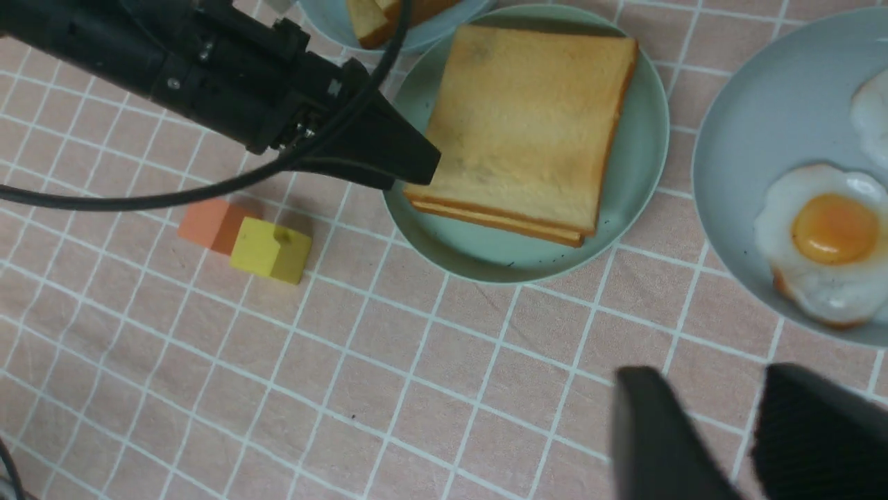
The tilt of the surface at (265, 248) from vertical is 87 deg.
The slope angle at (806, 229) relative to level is 18 deg.
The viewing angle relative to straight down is 25 deg.
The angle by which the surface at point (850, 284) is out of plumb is 81 deg.
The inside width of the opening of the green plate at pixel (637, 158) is 6.7 inches.
